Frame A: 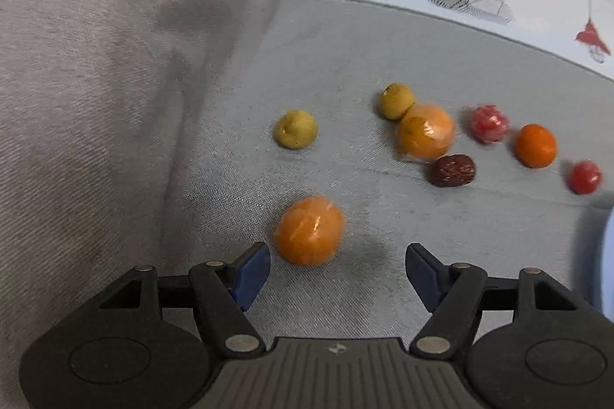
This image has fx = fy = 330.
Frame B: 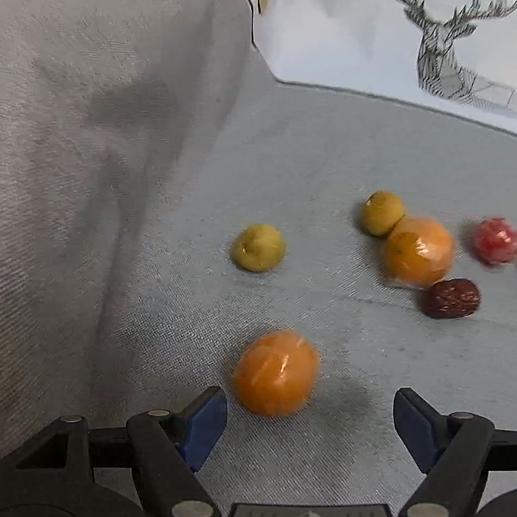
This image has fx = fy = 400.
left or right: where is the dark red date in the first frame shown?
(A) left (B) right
(B) right
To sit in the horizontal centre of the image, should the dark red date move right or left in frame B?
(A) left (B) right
(A) left
